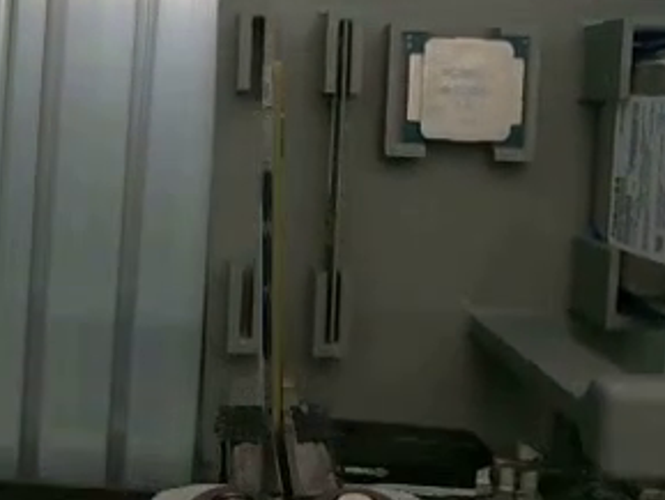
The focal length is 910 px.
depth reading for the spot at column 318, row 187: 40 cm
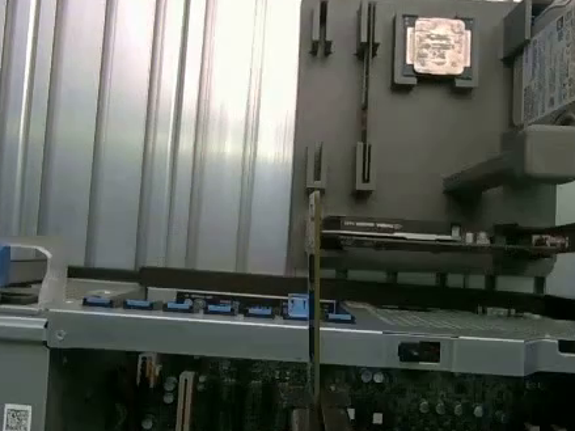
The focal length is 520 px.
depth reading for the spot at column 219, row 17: 42 cm
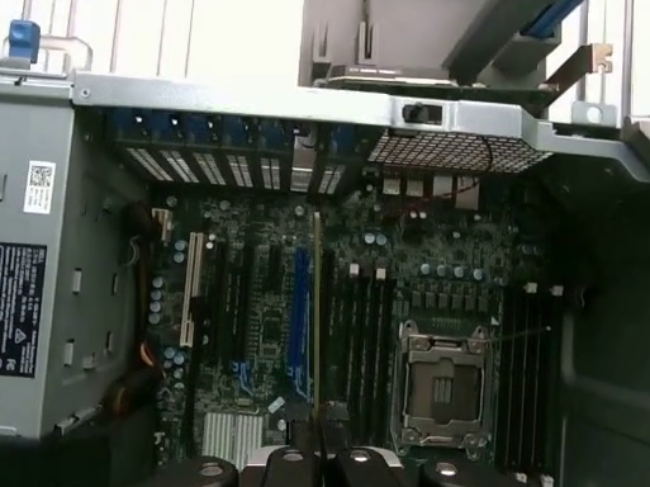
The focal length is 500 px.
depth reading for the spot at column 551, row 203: 41 cm
